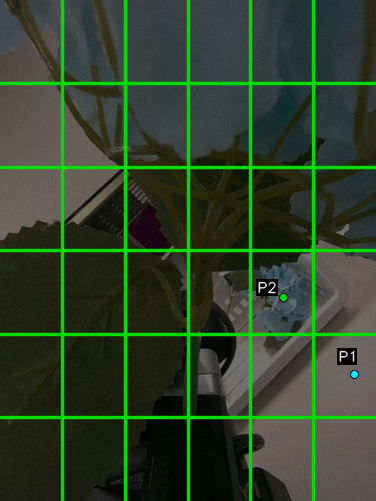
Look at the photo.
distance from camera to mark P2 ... 21.8 inches
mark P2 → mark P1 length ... 6.6 inches
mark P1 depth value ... 16.6 inches
